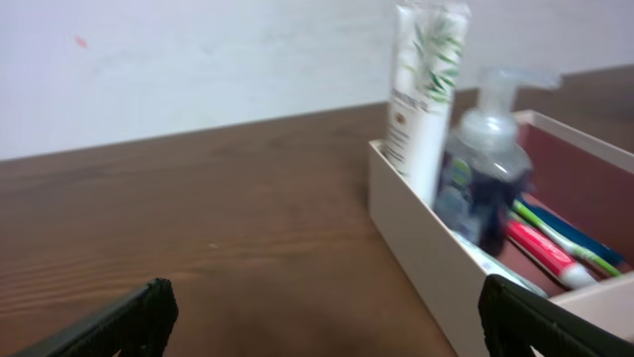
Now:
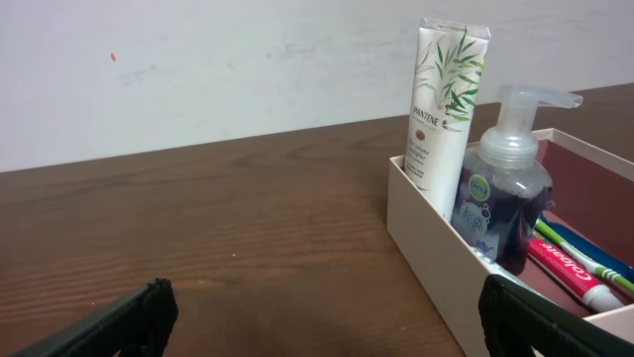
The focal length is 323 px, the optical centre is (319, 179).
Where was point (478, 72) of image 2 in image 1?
[458, 52]
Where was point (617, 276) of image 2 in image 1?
[593, 255]
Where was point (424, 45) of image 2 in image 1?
[403, 24]
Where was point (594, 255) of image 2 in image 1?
[572, 236]
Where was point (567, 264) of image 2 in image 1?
[545, 245]
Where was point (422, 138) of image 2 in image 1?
[402, 121]
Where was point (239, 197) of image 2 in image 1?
[218, 187]
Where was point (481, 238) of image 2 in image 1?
[462, 222]
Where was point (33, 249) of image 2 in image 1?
out of view
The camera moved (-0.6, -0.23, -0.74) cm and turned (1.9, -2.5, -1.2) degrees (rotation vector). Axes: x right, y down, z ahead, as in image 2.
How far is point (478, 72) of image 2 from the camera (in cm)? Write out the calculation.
Match in image 1: (458, 52)
Lens distortion: small
Corrected for the turn = (458, 52) rotated by (-1.9, 2.5, 1.2) degrees = (476, 65)
Parallax in y = 65 - 72 = -7 px, too small to triangulate
Estimated depth ≈ 22.1 cm
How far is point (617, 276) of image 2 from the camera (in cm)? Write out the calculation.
Match in image 1: (593, 255)
Lens distortion: small
Corrected for the turn = (593, 255) rotated by (-1.9, 2.5, 1.2) degrees = (619, 276)
Parallax in x = 619 - 617 = 2 px, too small to triangulate
Estimated depth ≈ 27.1 cm
